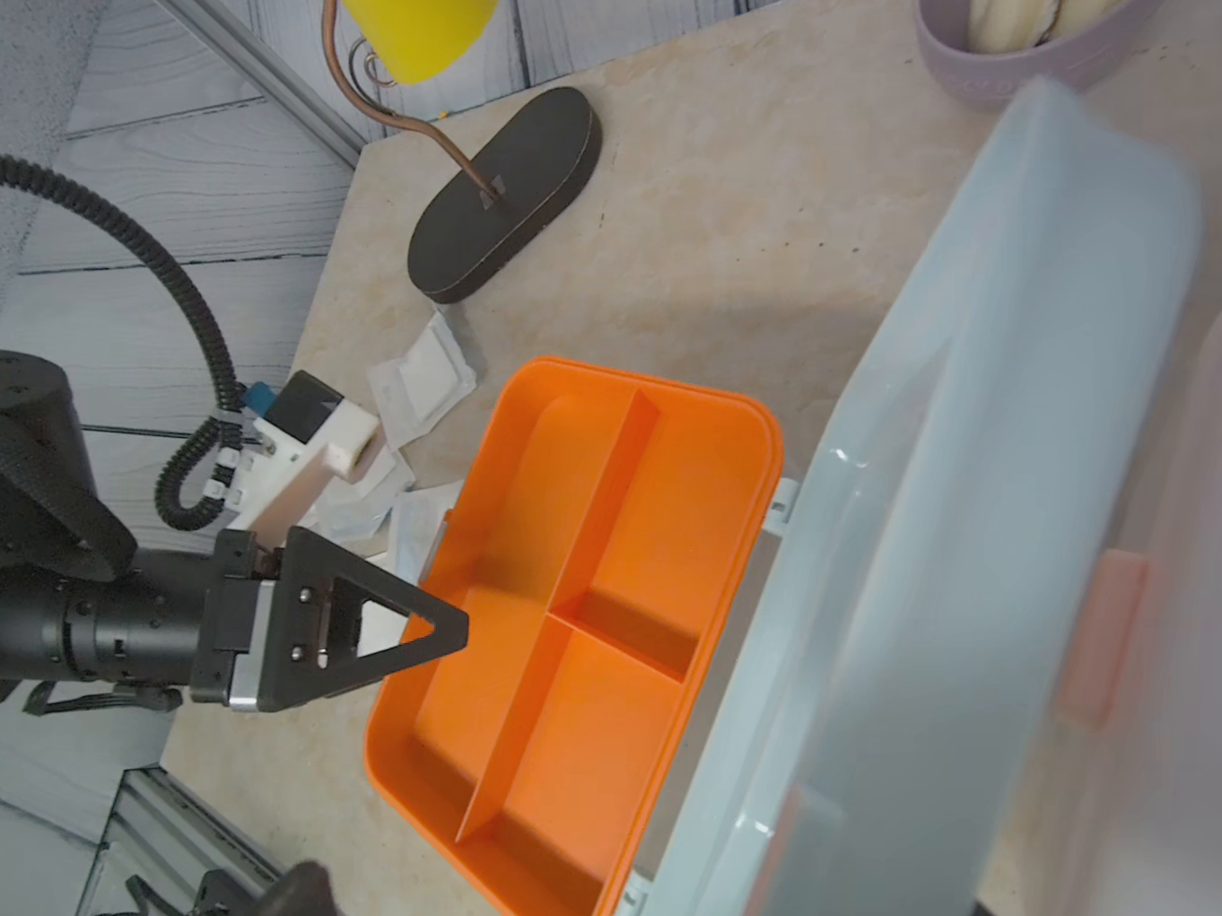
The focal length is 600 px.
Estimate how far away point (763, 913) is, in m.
0.067
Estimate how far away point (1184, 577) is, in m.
0.144
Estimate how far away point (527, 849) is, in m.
0.283
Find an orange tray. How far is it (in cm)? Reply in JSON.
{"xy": [521, 745], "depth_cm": 29.5}
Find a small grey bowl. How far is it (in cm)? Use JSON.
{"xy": [981, 79], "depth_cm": 30.7}
